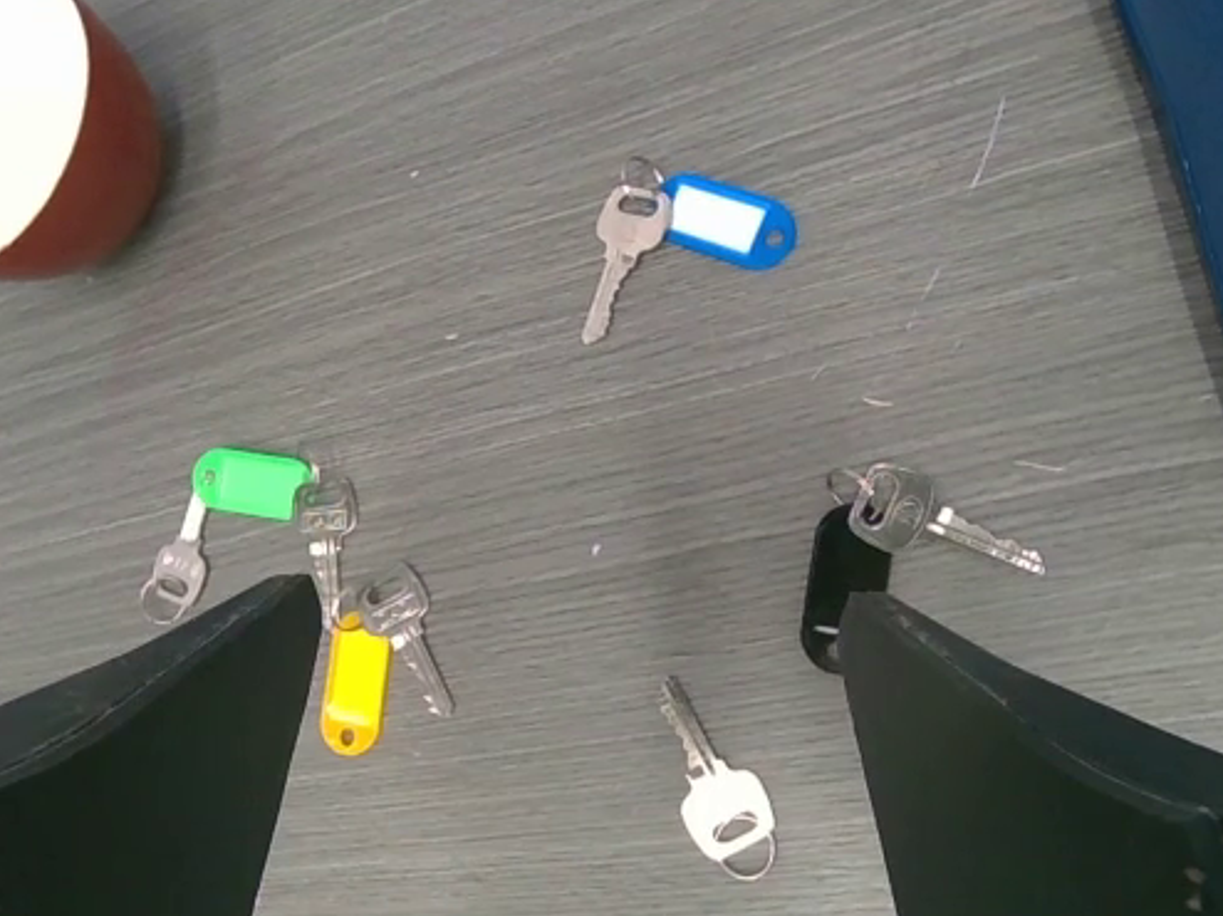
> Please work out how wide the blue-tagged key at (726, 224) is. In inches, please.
Best guess: 0.8 inches.
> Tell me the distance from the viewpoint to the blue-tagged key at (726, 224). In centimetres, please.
The depth is 29.9 centimetres.
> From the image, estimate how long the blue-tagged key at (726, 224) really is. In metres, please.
Approximately 0.041 metres.
